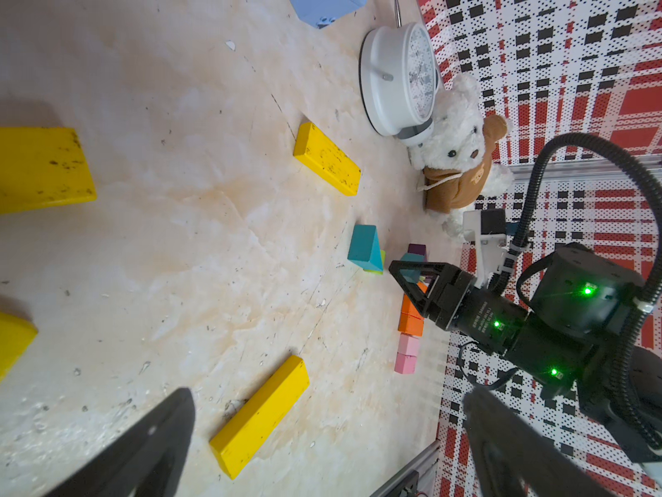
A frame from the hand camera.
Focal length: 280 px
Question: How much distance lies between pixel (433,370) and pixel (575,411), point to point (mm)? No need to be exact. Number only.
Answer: 322

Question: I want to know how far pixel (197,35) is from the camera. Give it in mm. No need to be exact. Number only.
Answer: 172

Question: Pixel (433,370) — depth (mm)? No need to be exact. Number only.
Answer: 666

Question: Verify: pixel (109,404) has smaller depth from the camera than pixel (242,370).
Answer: Yes

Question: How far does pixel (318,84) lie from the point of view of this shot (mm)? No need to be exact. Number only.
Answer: 266

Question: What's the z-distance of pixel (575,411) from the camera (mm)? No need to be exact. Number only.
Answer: 641

